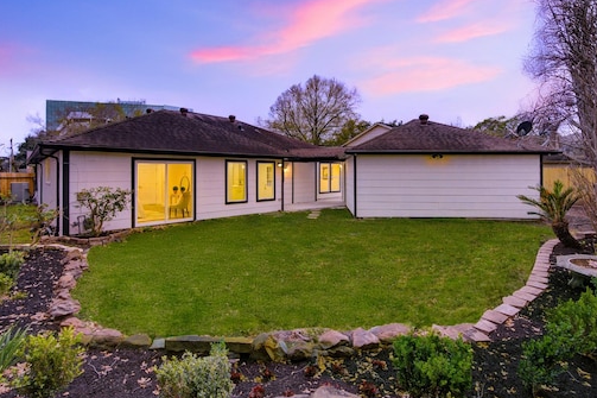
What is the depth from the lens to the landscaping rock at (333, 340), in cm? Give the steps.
Edge pixels: (319, 342), (347, 335)
True span across the line of sight ≈ 25.5 cm
Span in pixels = √((347 - 319)² + (342 - 335)²) = 29 px
Focal length ≈ 350 px
Depth = focal length × true span / span in pixels = 350 × 25.5 / 29 = 307.8 cm
